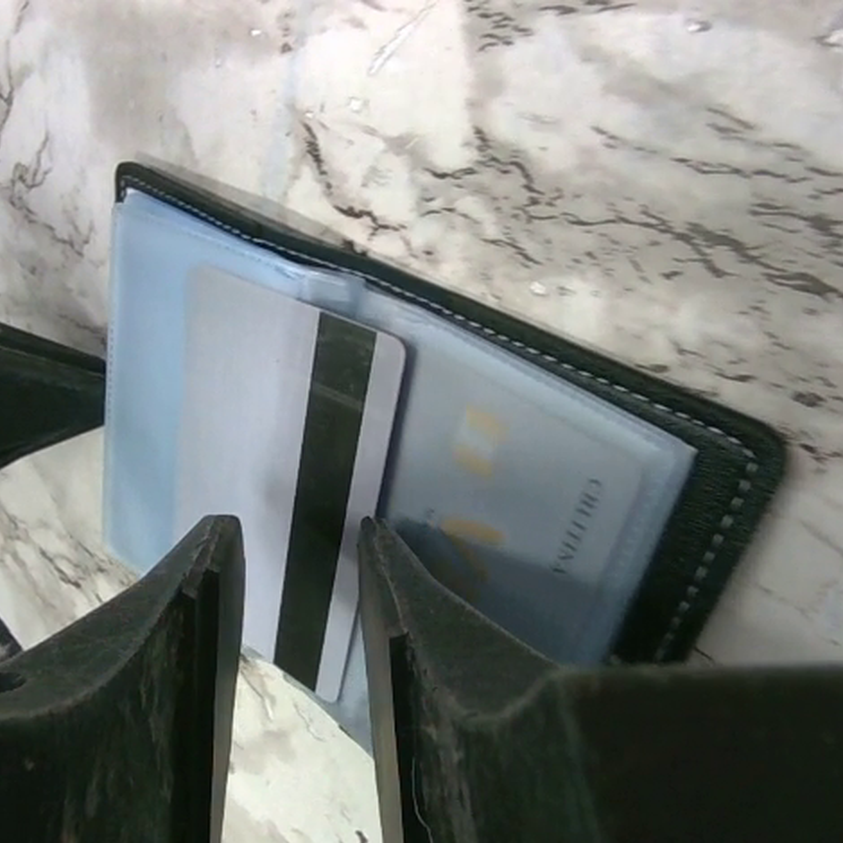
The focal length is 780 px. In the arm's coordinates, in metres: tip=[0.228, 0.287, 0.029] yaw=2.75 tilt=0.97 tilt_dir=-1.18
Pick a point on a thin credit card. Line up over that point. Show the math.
Thin credit card: at (293, 372)
Spot straight below the gripper: (339, 519)
Error right in the image ≈ -0.012 m
Error up in the image ≈ 0.029 m
Image right, in the arm's axes = (cos(yaw), sin(yaw)) = (cos(2.75), sin(2.75)) = (-0.924, 0.382)
Image up, in the arm's axes = (-sin(yaw), cos(yaw)) = (-0.382, -0.924)
Move = error right × image right + error up × image up = -0.012 × (-0.924, 0.382) + 0.029 × (-0.382, -0.924) = (0.000, -0.031) m
New position = tip + move = (0.228, 0.287) + (0.000, -0.031) = (0.228, 0.256) m
Length of the move = √(0.000² + (-0.031)²) = 0.031 m
Already lined up (within 0.02 m)? 0.031 ≥ 0.02, so no
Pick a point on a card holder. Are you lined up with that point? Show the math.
Card holder: at (711, 456)
Spot straight below the gripper: (339, 519)
Error right in the image ≈ 0.068 m
Error up in the image ≈ 0.025 m
Image right, in the arm's axes = (cos(yaw), sin(yaw)) = (cos(2.75), sin(2.75)) = (-0.924, 0.382)
Image up, in the arm's axes = (-sin(yaw), cos(yaw)) = (-0.382, -0.924)
Move = error right × image right + error up × image up = 0.068 × (-0.924, 0.382) + 0.025 × (-0.382, -0.924) = (-0.072, 0.003) m
New position = tip + move = (0.228, 0.287) + (-0.072, 0.003) = (0.156, 0.290) m
Length of the move = √((-0.072)² + 0.003²) = 0.072 m
Lined up (within 0.02 m)? 0.072 ≥ 0.02, so no
